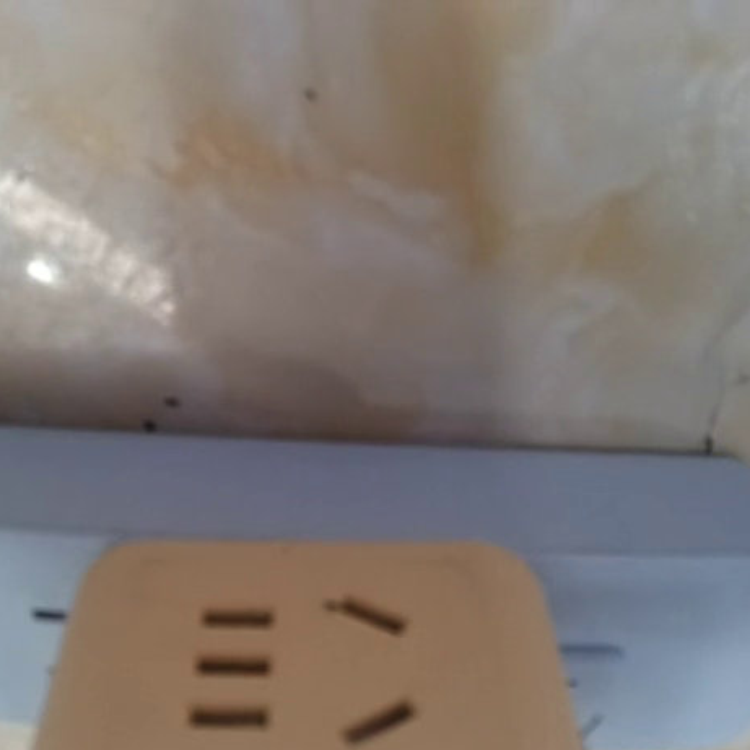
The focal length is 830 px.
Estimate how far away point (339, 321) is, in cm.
11.5
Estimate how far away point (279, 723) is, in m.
0.075
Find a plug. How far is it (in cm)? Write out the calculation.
Pixel: (280, 662)
Edge pixels: (61, 662), (560, 662)
Apparent span = 560 - 61 = 499 px
True span ≈ 5.2 cm
Depth = focal length × true span / apparent span = 830 × 5.2 / 499 = 8.6 cm
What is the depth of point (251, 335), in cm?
11.6
